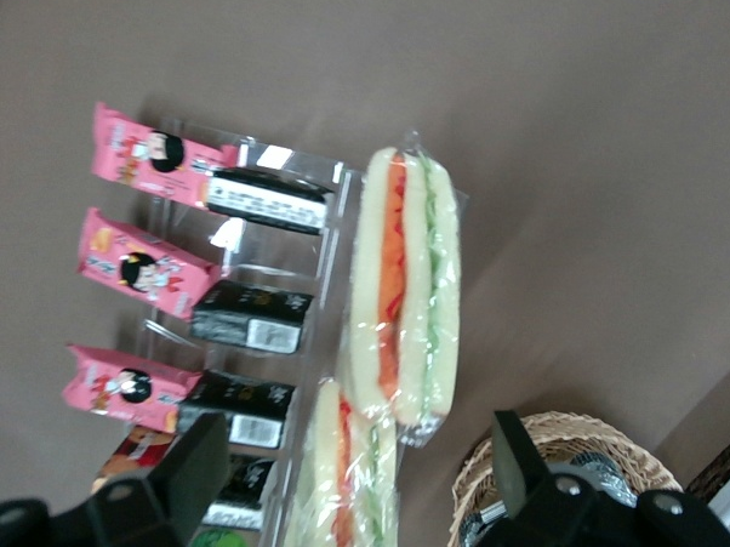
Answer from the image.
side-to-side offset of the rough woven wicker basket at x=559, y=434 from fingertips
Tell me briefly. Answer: 157 millimetres to the right, more or less.
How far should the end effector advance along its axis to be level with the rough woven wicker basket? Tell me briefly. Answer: Close to 244 millimetres.
